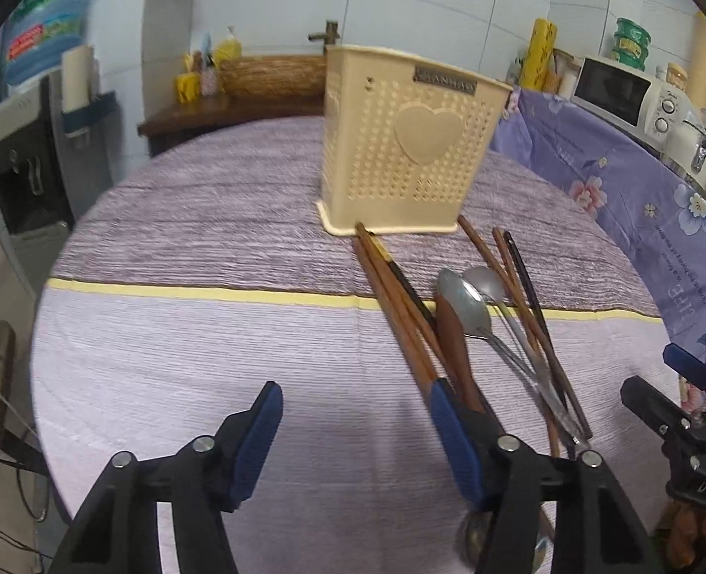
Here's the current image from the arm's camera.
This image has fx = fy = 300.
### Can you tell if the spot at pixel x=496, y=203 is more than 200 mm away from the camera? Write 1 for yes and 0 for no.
1

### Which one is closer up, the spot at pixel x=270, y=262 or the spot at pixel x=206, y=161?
The spot at pixel x=270, y=262.

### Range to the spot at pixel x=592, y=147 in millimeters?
616 mm.

